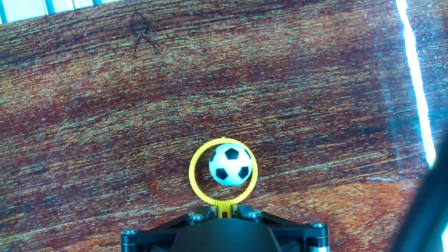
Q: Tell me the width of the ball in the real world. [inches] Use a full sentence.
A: From the image, the width of the ball is estimated at 1.3 inches.
